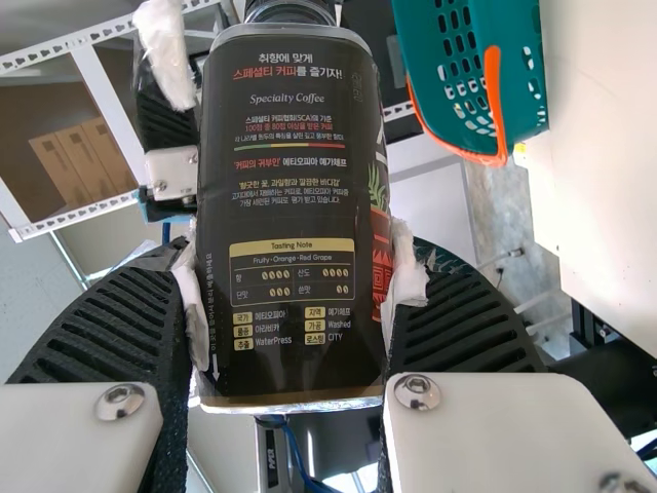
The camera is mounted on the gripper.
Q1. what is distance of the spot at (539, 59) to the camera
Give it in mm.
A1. 392 mm.

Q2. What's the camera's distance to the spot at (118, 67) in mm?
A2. 1009 mm.

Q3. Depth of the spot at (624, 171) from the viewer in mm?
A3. 341 mm.

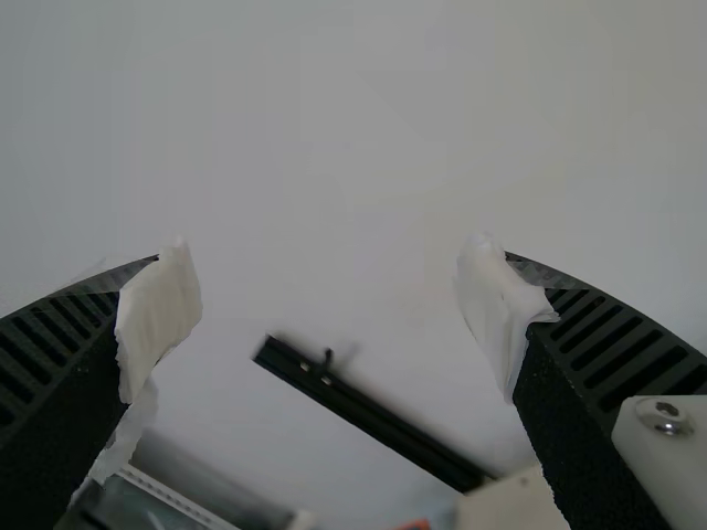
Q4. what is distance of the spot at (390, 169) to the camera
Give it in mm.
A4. 532 mm.

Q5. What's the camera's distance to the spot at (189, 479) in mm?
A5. 1363 mm.

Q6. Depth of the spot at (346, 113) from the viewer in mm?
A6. 510 mm.

